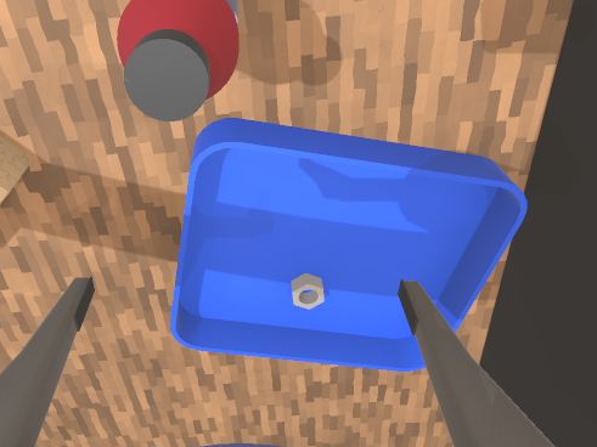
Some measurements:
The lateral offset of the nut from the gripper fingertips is 5.5 cm right.
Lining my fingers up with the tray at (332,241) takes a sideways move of 6.9 cm right.
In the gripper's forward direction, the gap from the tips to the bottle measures 6.4 cm.
